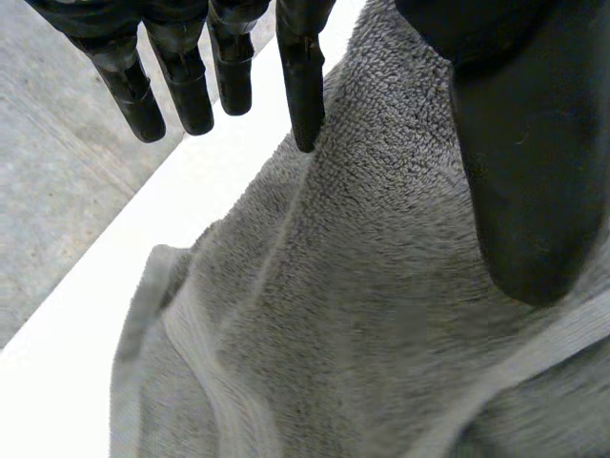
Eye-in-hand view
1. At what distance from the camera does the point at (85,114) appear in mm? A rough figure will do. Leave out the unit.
551
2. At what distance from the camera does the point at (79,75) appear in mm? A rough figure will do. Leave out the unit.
546
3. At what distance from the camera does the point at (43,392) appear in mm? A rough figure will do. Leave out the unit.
370
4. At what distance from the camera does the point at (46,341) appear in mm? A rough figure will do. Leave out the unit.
437
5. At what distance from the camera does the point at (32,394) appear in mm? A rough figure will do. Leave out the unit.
377
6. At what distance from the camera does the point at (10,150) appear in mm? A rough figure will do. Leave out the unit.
486
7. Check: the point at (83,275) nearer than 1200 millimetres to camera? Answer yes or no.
yes
